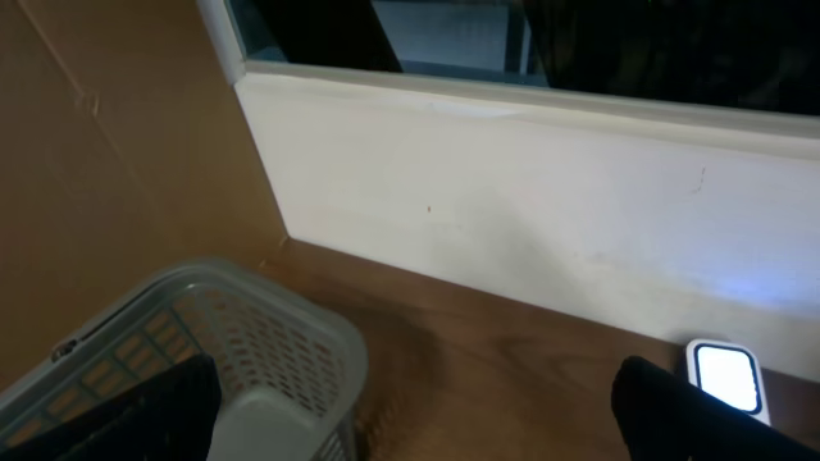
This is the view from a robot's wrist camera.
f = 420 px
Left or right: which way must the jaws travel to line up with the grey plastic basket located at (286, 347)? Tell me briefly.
left
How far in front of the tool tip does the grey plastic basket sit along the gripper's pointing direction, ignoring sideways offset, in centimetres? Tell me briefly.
Approx. 31.9 centimeters.
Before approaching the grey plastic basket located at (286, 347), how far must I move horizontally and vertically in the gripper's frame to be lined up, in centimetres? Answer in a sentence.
It's 15.4 centimeters to the left and 27.6 centimeters down in the gripper's frame.
